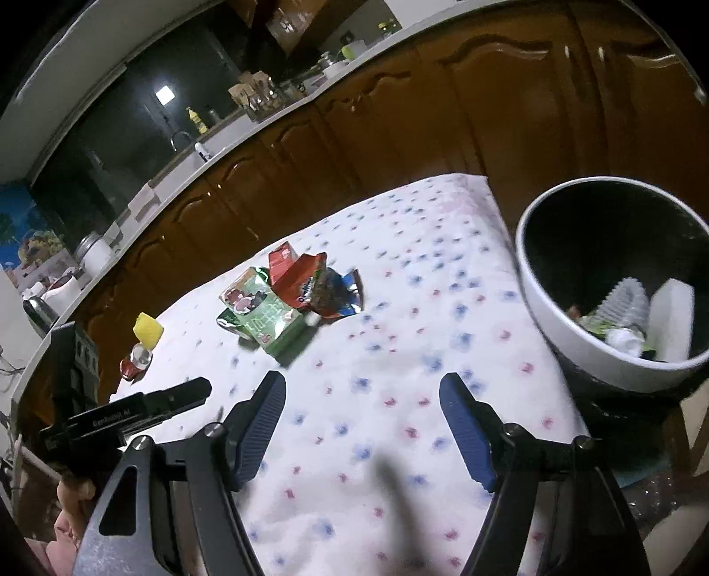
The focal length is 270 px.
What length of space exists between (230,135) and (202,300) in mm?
1569

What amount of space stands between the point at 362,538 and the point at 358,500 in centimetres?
2.6

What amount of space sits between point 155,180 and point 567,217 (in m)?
2.151

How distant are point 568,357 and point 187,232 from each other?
158.4cm

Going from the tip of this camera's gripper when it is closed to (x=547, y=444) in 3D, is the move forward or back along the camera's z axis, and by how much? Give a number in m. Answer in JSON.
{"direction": "back", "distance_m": 0.066}

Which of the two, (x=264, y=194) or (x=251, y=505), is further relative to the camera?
(x=264, y=194)

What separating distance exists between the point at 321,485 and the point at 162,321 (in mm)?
664

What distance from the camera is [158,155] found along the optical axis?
1.370m

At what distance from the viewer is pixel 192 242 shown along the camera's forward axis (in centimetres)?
126.4

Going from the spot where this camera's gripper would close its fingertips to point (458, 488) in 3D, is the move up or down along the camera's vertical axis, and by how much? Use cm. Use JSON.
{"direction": "down", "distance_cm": 5.8}

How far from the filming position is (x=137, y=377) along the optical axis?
44.7 centimetres

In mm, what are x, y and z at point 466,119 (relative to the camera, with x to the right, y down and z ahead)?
(287, -499, 570)

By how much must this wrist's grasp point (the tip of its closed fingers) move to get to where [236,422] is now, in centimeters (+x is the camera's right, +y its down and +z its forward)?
(-4.2, 0.3, -5.0)

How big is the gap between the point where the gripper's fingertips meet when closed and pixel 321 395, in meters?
0.085

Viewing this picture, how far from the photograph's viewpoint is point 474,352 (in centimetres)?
16.0

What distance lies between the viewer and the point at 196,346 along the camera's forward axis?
37.3 centimetres

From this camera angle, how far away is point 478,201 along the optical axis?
294mm

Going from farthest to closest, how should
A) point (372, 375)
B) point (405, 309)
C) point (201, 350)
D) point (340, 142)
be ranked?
point (340, 142) → point (201, 350) → point (405, 309) → point (372, 375)

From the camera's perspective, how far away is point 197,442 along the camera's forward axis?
6.6 centimetres

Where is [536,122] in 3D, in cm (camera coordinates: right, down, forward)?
(38.4, -39.6, 39.7)

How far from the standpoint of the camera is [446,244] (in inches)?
9.56

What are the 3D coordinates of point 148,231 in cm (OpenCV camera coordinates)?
(-114.7, -39.5, 111.3)

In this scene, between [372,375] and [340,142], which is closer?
[372,375]

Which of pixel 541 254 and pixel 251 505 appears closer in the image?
pixel 251 505

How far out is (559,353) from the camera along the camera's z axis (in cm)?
13.3

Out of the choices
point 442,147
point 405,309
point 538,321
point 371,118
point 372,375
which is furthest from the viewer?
point 371,118

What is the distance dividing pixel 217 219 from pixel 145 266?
514 millimetres
